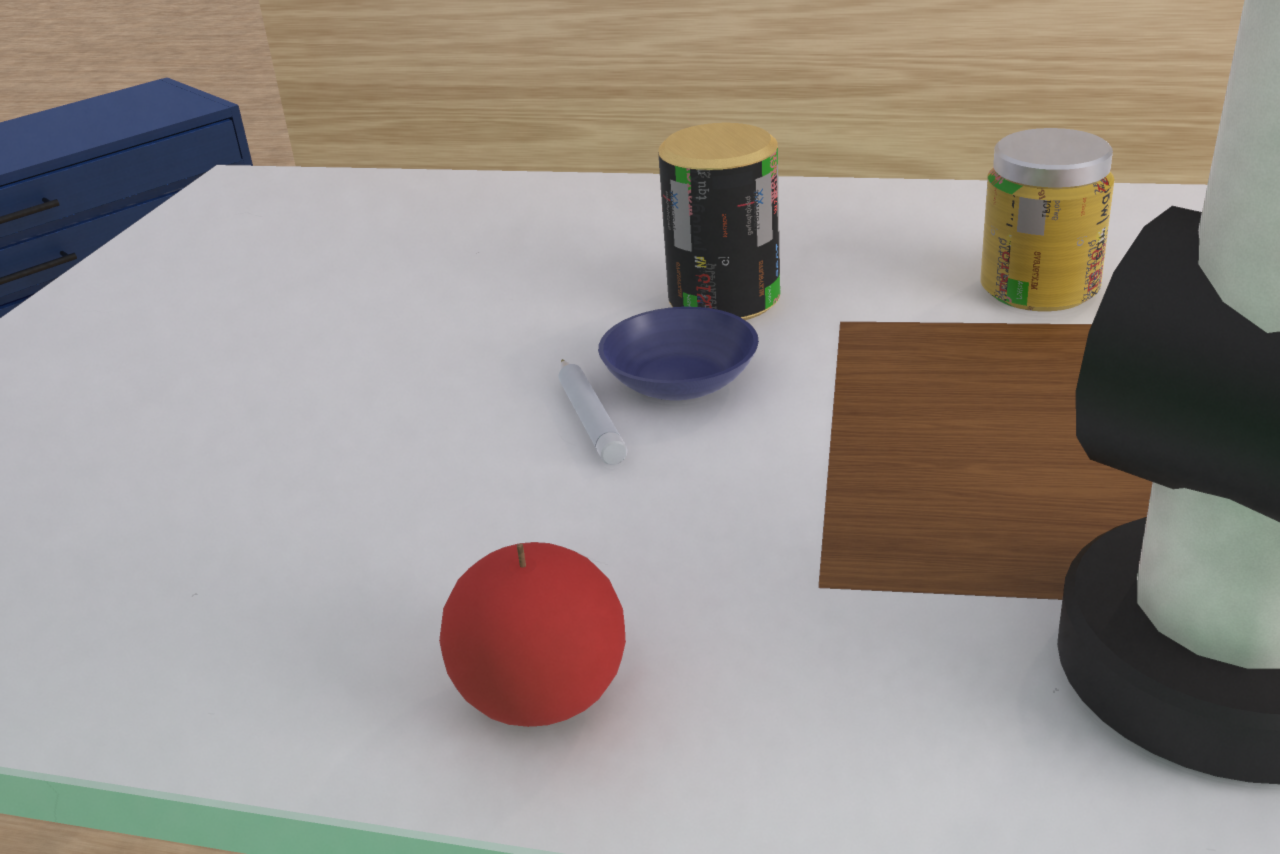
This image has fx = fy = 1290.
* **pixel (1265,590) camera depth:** 18.3 inches
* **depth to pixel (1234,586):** 18.5 inches
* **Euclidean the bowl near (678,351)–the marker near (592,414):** 3.8 inches
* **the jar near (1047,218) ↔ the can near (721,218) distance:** 7.7 inches
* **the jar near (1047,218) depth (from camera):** 30.5 inches
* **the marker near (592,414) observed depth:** 28.2 inches
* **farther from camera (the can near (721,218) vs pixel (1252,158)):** the can near (721,218)
